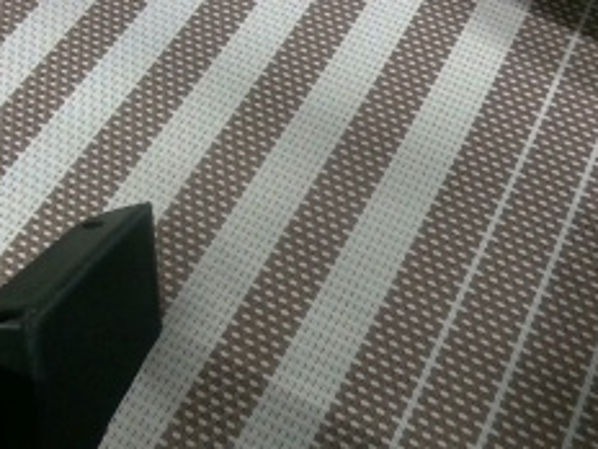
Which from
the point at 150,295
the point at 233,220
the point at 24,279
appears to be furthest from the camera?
the point at 233,220

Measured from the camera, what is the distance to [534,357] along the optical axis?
97 millimetres

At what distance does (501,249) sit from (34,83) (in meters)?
0.104

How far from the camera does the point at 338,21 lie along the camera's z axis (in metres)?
0.126

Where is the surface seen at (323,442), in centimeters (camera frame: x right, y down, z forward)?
(0.4, 3.6, 9.4)

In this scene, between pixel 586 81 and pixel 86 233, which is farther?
pixel 586 81

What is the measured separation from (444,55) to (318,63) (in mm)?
28

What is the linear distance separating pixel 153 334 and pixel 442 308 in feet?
0.168

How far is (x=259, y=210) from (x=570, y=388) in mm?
65

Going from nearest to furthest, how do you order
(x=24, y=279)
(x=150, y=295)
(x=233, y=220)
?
(x=24, y=279) < (x=150, y=295) < (x=233, y=220)

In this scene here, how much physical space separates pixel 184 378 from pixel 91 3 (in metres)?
0.090

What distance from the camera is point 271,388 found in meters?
0.098

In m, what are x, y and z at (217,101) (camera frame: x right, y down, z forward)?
(-0.017, -0.026, 0.120)

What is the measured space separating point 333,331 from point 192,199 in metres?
0.038

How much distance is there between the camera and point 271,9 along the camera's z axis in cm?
12.9

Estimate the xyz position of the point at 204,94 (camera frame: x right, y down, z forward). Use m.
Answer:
(-0.020, -0.028, 0.121)

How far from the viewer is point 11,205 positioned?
114mm

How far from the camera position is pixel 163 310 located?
0.341ft

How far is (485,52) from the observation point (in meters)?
0.121

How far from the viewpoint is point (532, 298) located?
0.101 metres

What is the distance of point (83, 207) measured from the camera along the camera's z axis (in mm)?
112

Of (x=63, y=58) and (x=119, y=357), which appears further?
(x=63, y=58)
